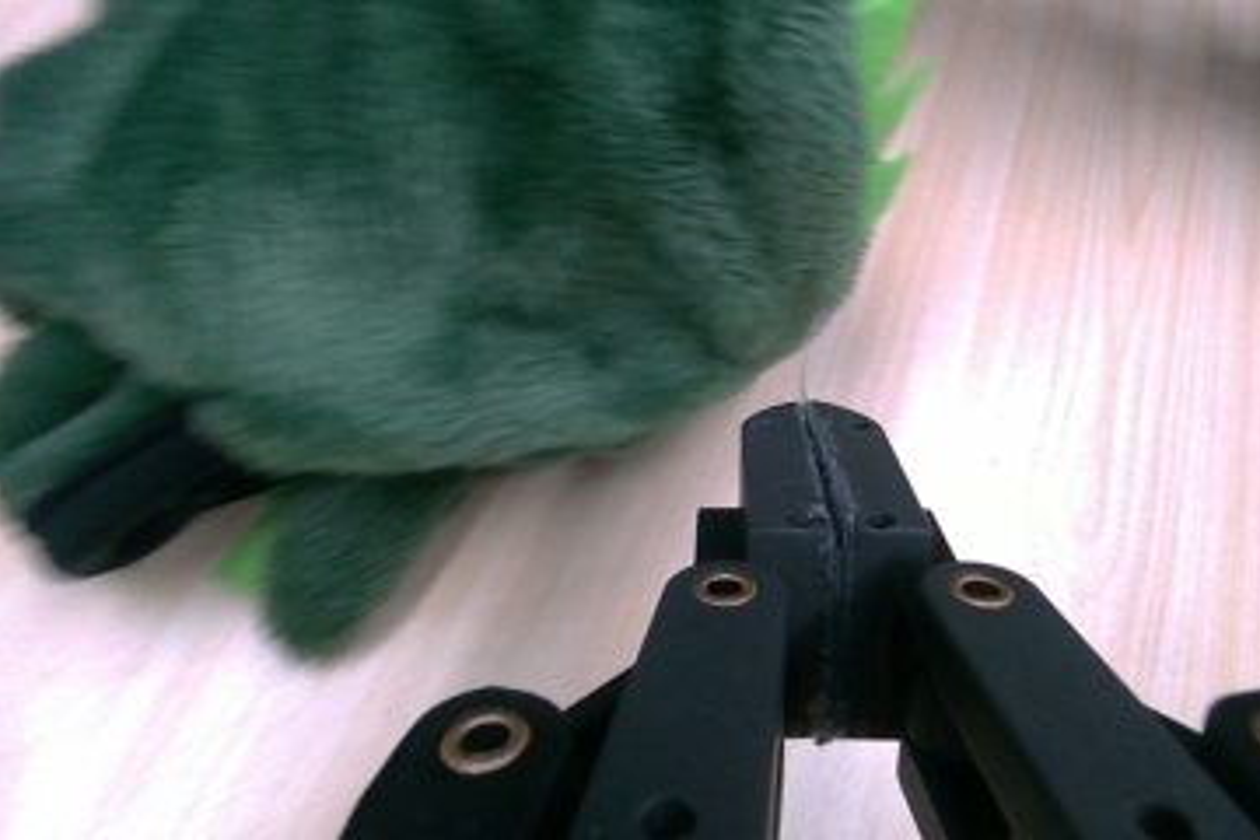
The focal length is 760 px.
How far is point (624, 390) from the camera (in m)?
0.120
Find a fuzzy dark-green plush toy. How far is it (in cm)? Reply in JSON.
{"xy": [432, 229], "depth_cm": 10.5}
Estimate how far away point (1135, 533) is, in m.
0.175
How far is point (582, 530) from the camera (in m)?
0.148
